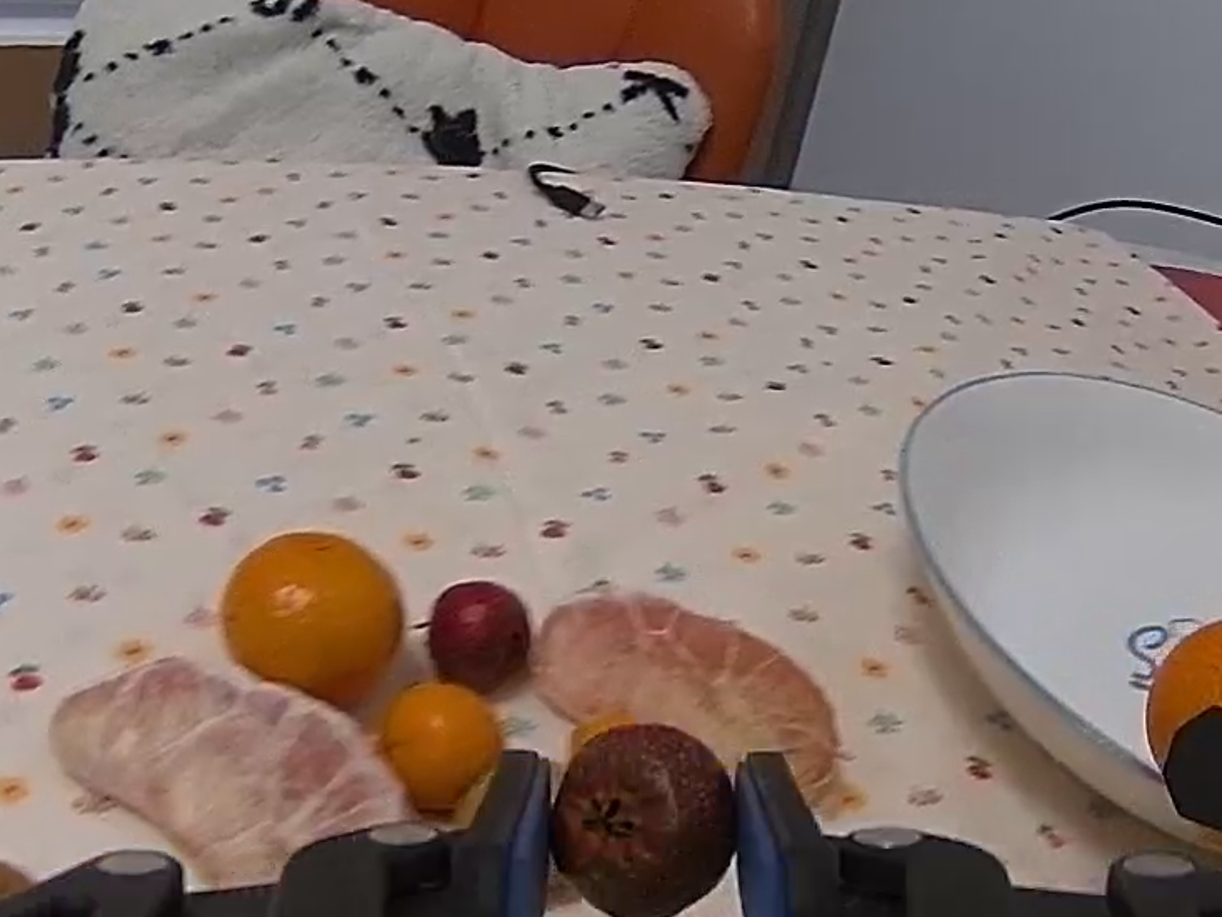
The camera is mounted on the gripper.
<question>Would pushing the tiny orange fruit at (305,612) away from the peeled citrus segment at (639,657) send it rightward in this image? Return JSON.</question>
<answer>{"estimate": "no"}</answer>
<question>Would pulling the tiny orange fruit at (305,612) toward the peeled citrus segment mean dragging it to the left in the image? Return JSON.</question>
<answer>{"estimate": "no"}</answer>
